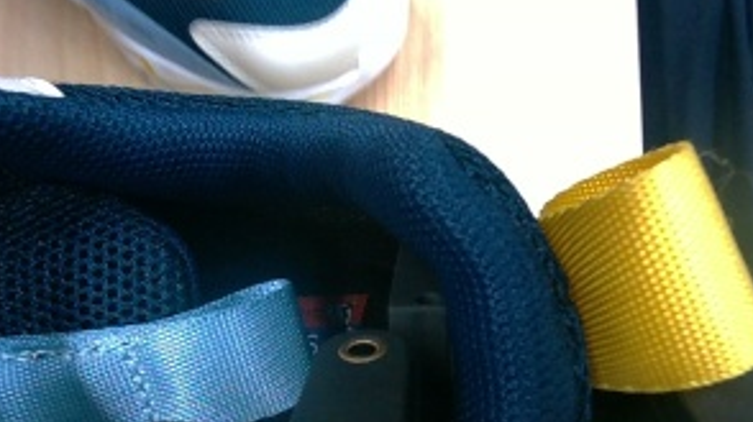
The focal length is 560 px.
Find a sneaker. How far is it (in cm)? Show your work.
Location: (277, 34)
Edge pixels: (113, 37), (403, 37)
Span in pixels = 403 - 113 = 290 px
Actual span: about 10.6 cm
Depth = focal length * actual span / span in pixels = 560 * 10.6 / 290 = 20.5 cm
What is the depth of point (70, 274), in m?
0.091
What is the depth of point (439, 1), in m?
0.233
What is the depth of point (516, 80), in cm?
23.2
